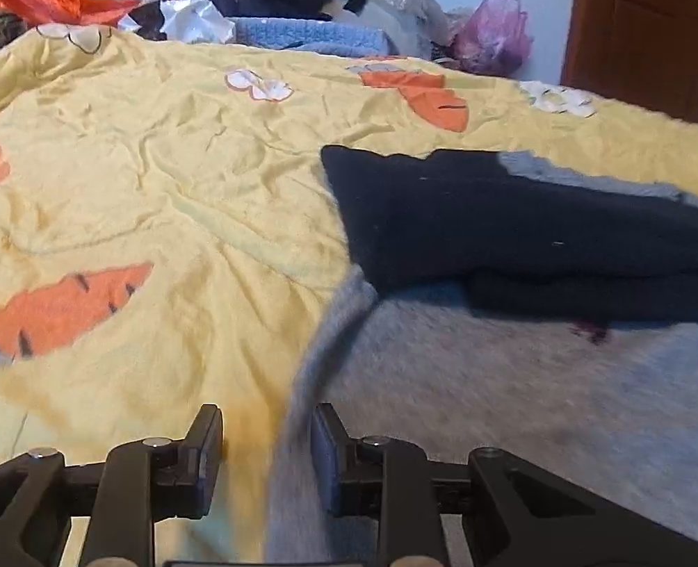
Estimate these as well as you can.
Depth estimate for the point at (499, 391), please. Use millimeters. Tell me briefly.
The point at (499, 391) lies at roughly 190 mm from the camera.
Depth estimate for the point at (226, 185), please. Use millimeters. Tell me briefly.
The point at (226, 185) lies at roughly 297 mm from the camera.
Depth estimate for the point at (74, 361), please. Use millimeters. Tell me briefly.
The point at (74, 361) lies at roughly 178 mm from the camera.
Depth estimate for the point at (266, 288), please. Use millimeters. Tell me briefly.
The point at (266, 288) lies at roughly 229 mm from the camera.
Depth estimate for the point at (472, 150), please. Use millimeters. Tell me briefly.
The point at (472, 150) lies at roughly 374 mm from the camera.
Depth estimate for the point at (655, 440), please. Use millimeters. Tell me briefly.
The point at (655, 440) lies at roughly 174 mm from the camera.
